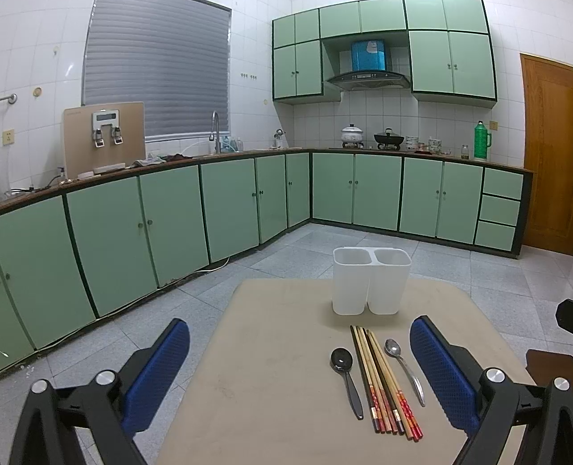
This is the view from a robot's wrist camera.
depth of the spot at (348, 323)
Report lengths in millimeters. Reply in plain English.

Measured from the camera, the spot at (348, 323) is 505 mm away.

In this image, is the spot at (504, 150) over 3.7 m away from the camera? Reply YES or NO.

NO.

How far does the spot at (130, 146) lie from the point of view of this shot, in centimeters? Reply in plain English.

Relative to the camera, the spot at (130, 146) sits at a depth of 142.4 cm.

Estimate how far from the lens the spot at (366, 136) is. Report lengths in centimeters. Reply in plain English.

In camera coordinates, the spot at (366, 136) has a depth of 279.8 cm.

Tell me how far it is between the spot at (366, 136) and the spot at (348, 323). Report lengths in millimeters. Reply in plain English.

A string stretched from the spot at (366, 136) to the spot at (348, 323) would measure 2713 mm.

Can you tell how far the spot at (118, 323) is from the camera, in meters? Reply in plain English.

The spot at (118, 323) lies at roughly 1.252 m from the camera.

